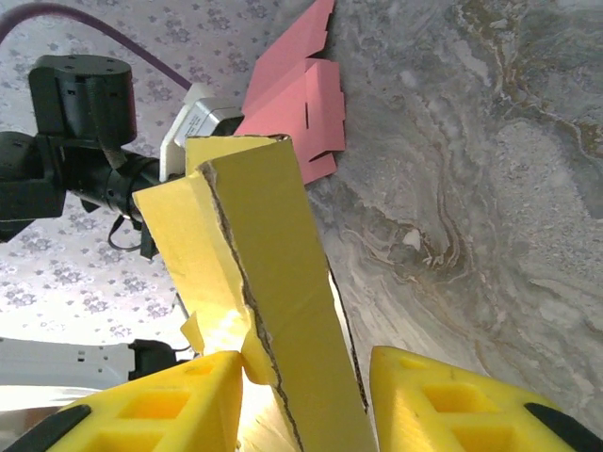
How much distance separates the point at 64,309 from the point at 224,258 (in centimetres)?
82.5

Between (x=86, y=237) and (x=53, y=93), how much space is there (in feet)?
1.73

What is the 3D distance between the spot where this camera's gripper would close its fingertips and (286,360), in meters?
0.008

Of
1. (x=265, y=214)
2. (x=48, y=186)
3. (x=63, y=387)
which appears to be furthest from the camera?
(x=63, y=387)

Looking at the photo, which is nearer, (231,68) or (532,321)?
(532,321)

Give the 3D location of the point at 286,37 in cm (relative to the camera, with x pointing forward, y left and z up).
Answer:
(62.3, 2.7, 32.3)

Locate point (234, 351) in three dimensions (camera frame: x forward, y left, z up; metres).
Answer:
(0.087, 0.016, -0.030)

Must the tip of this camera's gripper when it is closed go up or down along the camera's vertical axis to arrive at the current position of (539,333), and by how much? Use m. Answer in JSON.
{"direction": "down", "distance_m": 0.037}

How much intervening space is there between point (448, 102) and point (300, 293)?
0.32m

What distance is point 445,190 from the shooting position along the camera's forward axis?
33.0 centimetres

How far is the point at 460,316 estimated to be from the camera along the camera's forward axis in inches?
11.56

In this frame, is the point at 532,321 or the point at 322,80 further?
the point at 322,80

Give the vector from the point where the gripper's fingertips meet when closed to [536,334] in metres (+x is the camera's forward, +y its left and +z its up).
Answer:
(0.154, -0.157, -0.038)

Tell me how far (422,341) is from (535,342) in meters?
0.09

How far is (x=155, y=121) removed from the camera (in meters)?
0.72

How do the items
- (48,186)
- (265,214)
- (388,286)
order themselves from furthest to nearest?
1. (388,286)
2. (48,186)
3. (265,214)

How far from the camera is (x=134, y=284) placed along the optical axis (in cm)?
79.7

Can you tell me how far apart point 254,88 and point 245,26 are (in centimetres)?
19.6

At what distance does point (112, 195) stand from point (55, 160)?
0.05m

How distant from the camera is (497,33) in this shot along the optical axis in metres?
0.32

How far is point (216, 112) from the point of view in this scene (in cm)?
26.4

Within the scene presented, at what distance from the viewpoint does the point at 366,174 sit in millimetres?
418

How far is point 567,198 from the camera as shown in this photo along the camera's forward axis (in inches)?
9.81

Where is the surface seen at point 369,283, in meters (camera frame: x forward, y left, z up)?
(0.379, -0.069, -0.059)

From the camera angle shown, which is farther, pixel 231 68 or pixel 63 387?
pixel 231 68

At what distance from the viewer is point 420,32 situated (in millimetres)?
397

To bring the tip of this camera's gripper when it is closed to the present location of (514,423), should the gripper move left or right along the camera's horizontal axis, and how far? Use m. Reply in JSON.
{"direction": "right", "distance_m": 0.032}
